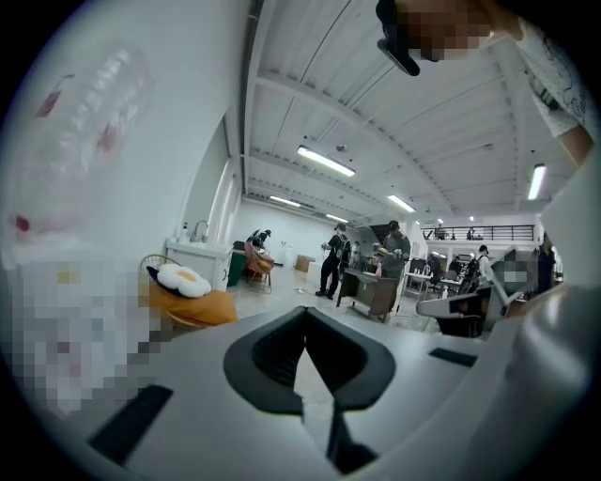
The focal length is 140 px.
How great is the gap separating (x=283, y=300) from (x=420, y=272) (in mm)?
4415

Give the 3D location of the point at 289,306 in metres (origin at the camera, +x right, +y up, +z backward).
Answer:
(-0.207, -1.041, -2.152)

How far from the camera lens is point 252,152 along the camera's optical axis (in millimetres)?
2796

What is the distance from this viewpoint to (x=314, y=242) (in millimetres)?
5113

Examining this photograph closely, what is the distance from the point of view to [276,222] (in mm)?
4728

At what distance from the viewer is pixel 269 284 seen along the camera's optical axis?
3.008 m

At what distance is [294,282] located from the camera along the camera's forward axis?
3.849m

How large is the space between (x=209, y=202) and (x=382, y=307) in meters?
3.363

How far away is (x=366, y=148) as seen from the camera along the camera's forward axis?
2.156m

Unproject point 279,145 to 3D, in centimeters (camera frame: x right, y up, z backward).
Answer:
(-47.1, 196.0, -253.8)

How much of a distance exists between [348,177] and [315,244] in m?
2.617

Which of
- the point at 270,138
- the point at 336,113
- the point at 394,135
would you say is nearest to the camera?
the point at 336,113

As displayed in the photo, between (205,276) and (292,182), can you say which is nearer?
(205,276)

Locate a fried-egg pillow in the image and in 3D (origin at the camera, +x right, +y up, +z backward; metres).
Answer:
(184,280), at (-0.627, -0.206, -0.615)

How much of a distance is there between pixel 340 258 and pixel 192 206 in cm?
259.5

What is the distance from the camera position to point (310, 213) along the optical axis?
491.2 cm

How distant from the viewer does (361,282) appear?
246.1 centimetres

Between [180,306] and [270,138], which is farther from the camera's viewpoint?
[270,138]
